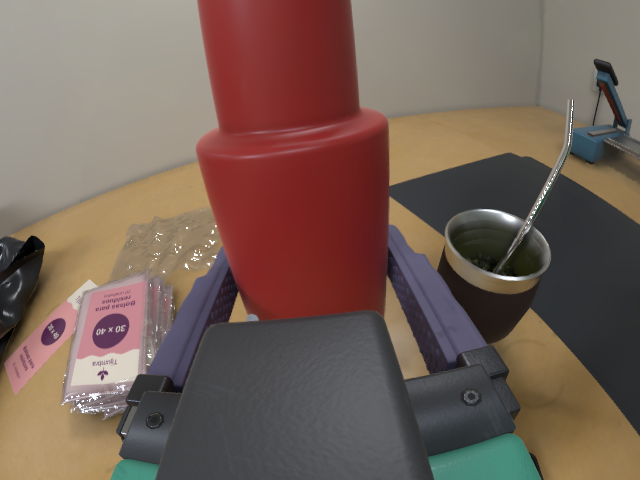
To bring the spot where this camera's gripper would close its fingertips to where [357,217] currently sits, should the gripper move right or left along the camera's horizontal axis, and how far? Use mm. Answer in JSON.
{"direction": "right", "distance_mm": 18}

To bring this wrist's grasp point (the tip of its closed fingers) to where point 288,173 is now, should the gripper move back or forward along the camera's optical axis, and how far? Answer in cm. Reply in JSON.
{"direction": "back", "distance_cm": 8.2}

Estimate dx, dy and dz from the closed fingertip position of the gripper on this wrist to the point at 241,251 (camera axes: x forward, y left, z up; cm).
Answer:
(-5.9, 2.3, -0.1)

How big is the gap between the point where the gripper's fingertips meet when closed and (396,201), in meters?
0.296

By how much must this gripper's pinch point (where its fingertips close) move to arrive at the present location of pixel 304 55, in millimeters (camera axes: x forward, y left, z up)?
(-91, -1, 57)

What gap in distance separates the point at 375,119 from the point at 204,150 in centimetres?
6.0

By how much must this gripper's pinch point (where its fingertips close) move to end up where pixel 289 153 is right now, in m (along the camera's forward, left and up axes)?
(-0.085, 0.003, 0.028)

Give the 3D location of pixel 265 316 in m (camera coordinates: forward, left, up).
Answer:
(0.127, 0.023, -0.033)

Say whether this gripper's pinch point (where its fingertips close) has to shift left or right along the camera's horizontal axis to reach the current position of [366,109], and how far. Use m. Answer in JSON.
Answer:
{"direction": "right", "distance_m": 0.024}

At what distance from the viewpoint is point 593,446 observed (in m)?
0.129

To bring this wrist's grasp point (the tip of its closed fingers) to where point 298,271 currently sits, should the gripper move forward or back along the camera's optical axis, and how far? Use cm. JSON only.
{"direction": "back", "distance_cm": 6.2}

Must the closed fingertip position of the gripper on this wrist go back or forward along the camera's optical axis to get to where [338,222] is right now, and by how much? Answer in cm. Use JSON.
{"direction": "back", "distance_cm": 7.0}

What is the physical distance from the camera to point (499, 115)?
81.8 cm

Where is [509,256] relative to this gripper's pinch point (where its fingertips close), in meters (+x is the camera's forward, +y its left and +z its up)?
(0.023, -0.142, -0.008)

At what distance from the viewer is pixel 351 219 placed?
10.1 cm

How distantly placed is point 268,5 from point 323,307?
0.347 feet

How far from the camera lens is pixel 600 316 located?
8.65 inches

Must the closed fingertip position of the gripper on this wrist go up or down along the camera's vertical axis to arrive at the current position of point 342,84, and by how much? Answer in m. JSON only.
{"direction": "up", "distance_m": 0.053}

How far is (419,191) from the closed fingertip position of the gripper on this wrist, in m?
0.332

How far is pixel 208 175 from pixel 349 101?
53 millimetres
